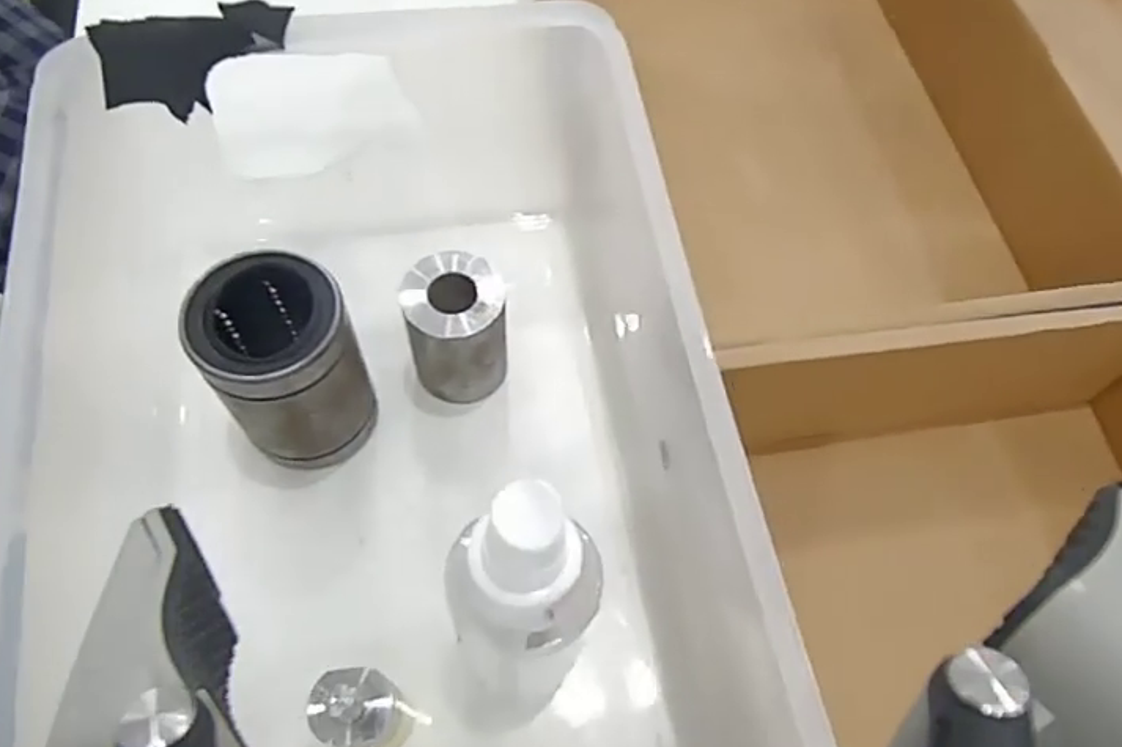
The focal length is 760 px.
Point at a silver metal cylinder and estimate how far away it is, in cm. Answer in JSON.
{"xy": [263, 326], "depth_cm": 26.9}
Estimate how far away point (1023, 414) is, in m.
0.327
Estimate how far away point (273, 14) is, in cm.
24.8
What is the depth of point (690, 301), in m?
0.222
